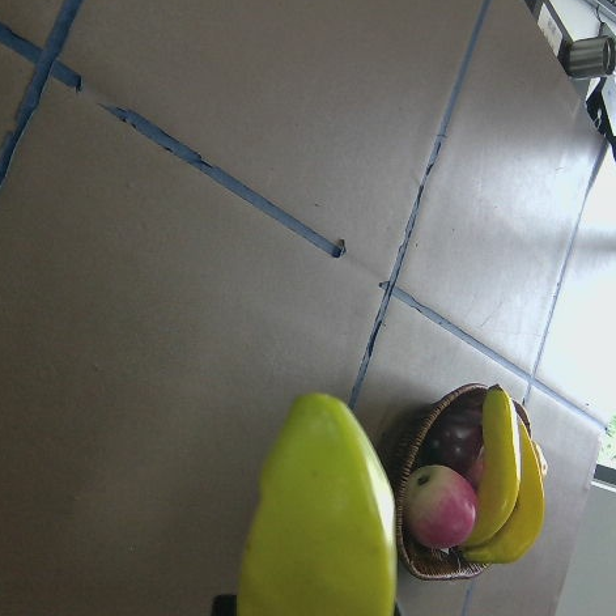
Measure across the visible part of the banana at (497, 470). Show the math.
Actual size ≈ 15.8 cm
Endpoints: (488, 538), (508, 395)
Apparent size = sqrt((508 - 488)^2 + (538 - 395)^2) = 144 px
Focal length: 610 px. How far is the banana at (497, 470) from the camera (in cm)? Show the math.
Distance = focal length * actual size / apparent size = 610 * 15.8 / 144 = 66.9 cm
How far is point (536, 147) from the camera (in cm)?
80.7
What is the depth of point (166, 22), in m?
0.413
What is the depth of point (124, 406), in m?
0.433
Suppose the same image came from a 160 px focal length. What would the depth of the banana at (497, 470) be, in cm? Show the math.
Distance = focal length * actual size / apparent size = 160 * 15.8 / 144 = 17.6 cm
